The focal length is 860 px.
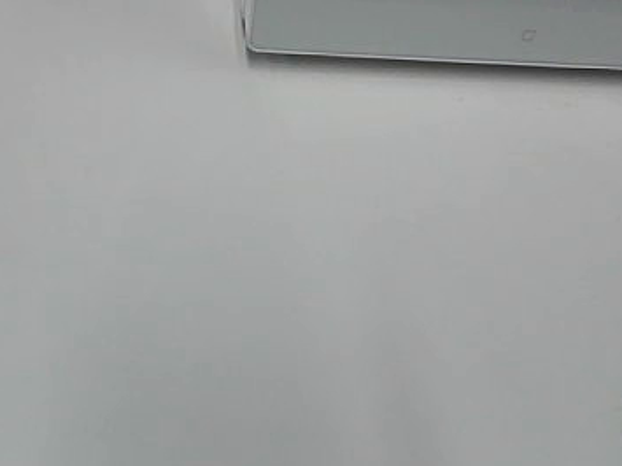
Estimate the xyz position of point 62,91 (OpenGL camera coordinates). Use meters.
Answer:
(-0.149, 0.084, -0.509)

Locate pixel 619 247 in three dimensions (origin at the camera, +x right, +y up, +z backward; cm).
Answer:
(17.1, -0.8, -48.8)

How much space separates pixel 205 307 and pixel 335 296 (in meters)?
0.066

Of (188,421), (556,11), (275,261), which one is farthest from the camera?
(556,11)

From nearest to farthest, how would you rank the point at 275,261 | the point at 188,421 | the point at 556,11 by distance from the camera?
the point at 188,421 < the point at 275,261 < the point at 556,11

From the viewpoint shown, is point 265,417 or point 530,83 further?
point 530,83

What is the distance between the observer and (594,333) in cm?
45.0

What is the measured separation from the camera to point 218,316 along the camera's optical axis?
16.83 inches

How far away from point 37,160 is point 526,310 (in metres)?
0.275

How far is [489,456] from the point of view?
401mm

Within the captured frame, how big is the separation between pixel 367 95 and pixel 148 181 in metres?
0.152

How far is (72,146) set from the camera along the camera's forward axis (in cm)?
48.4

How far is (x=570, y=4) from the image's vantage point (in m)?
0.521

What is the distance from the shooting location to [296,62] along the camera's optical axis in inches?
21.67

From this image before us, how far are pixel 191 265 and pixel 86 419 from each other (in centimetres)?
9.4

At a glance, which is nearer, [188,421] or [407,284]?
[188,421]

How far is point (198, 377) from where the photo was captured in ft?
1.335

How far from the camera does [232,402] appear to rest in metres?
0.401

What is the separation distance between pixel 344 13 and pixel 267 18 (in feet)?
0.153

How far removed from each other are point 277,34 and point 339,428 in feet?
0.794

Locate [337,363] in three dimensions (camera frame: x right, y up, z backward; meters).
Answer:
(0.012, -0.062, -0.420)

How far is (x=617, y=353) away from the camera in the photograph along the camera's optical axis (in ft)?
1.459

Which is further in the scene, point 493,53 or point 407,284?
point 493,53
